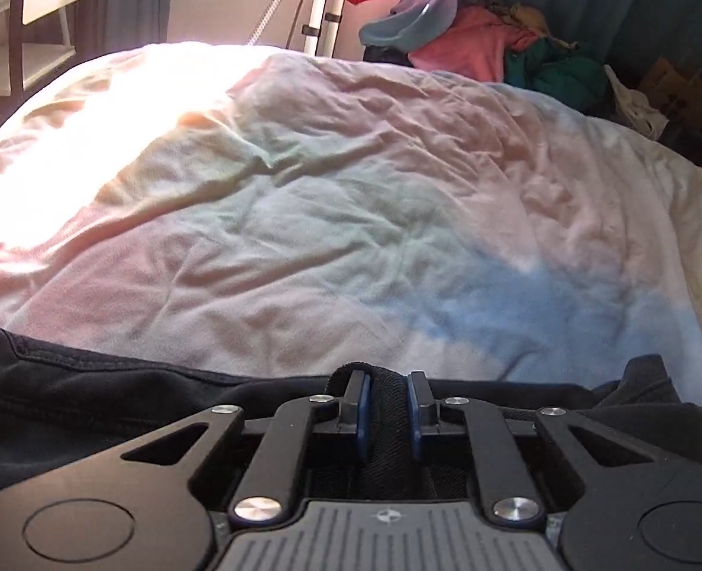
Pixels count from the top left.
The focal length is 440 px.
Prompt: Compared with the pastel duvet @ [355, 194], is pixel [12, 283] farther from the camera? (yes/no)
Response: no

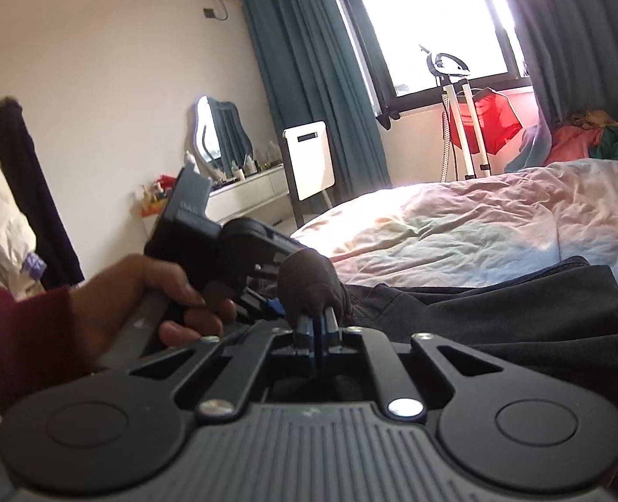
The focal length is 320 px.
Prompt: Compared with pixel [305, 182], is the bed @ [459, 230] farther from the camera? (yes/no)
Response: no

